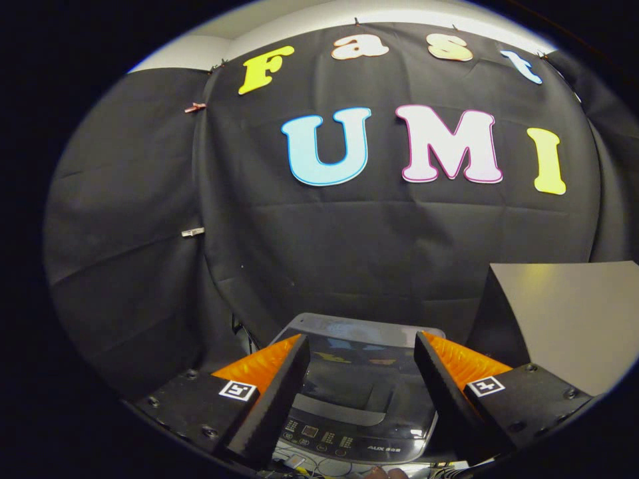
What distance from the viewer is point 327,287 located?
0.803m

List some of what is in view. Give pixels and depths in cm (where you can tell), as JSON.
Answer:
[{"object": "black cloth wall", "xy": [357, 253], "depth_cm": 72.8}, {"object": "top-loading washing machine", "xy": [361, 393]}, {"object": "control panel", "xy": [343, 442]}]

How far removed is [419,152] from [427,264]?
0.421 m

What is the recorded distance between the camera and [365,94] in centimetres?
58.4

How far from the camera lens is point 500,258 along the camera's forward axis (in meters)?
0.540

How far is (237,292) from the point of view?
973mm

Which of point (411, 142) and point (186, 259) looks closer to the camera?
point (411, 142)

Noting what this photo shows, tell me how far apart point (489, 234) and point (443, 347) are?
0.650m

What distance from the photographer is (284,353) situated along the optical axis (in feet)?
0.397

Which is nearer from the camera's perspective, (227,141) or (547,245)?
(547,245)

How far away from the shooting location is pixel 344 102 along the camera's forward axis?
0.616 metres

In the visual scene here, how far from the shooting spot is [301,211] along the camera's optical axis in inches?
30.01

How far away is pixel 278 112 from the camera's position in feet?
2.301

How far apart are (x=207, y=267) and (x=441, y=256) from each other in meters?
1.013

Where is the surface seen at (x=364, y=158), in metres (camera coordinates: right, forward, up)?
(0.133, 0.644, 0.299)

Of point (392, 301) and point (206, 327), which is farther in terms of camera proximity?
point (206, 327)

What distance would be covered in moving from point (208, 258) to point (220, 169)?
457mm

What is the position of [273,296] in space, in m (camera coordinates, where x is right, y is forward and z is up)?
(-0.209, 0.909, -0.278)
